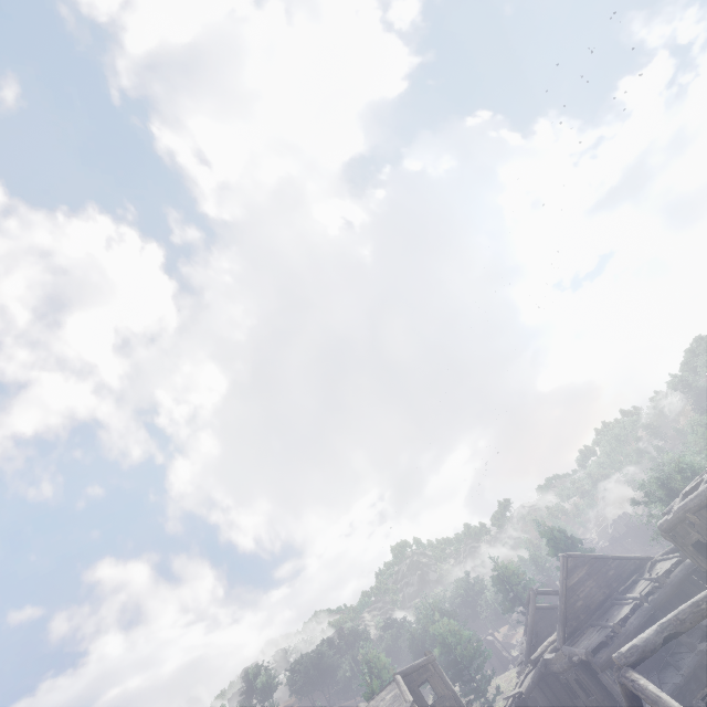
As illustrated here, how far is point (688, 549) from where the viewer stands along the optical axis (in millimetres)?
14703

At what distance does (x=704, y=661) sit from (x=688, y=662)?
0.77 meters

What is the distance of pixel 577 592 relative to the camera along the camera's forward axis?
2183cm

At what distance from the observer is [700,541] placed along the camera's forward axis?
590 inches

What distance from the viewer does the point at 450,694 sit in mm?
19688

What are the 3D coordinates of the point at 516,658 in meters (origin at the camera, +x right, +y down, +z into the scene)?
(22.90, 42.93, 49.69)

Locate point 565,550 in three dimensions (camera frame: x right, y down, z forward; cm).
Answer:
(2287, 2132, 3822)

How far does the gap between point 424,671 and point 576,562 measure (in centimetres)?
1163

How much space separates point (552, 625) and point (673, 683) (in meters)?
17.4

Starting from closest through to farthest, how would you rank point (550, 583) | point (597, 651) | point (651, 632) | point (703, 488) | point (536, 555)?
1. point (651, 632)
2. point (703, 488)
3. point (597, 651)
4. point (550, 583)
5. point (536, 555)

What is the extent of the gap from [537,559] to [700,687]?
7102cm

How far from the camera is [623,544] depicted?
185ft

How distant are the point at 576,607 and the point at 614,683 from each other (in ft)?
14.3

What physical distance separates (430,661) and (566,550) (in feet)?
84.2

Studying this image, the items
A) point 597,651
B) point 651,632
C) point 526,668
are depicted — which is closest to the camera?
point 651,632

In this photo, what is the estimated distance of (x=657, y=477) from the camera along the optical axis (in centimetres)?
2619

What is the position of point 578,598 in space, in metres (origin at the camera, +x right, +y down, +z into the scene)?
(13.76, 14.98, 21.64)

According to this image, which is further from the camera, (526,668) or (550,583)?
(550,583)

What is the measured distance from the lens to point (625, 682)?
368 inches

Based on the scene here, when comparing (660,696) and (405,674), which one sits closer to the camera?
(660,696)

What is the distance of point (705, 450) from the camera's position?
130 ft

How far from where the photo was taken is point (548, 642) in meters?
24.6
